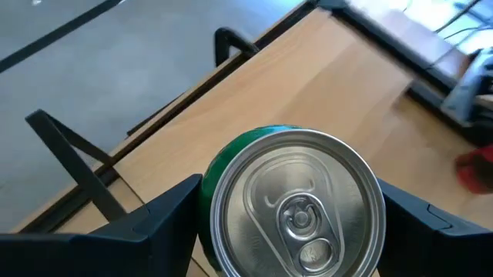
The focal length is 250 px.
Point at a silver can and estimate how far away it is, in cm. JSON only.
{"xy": [298, 207], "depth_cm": 7.9}
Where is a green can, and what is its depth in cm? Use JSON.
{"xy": [249, 137], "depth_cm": 8.5}
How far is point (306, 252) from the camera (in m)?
0.077
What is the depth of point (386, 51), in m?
0.409
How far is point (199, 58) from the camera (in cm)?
135.6
